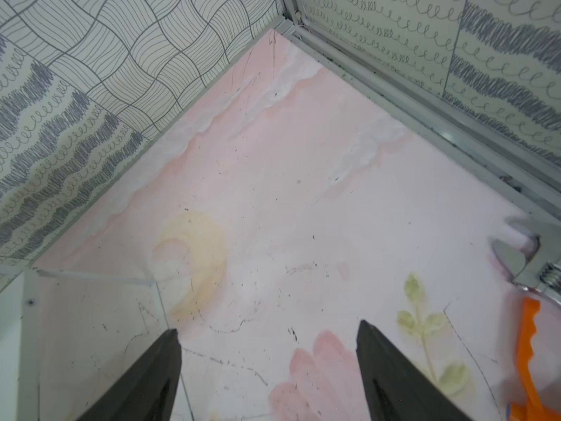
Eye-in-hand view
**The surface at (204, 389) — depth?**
0.285 metres

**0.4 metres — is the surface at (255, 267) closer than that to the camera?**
Yes

